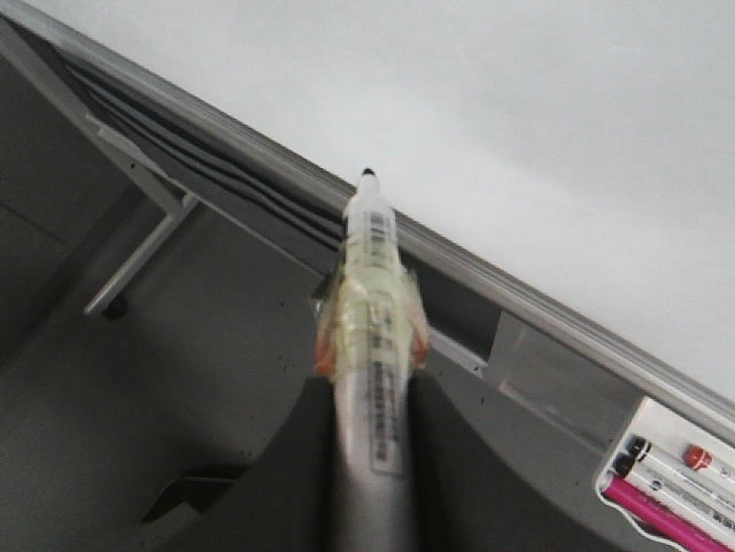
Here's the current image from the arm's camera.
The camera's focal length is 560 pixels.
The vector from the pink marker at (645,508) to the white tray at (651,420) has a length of 6 cm.
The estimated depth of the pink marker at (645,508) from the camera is 38 cm.
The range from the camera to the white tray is 39 cm.
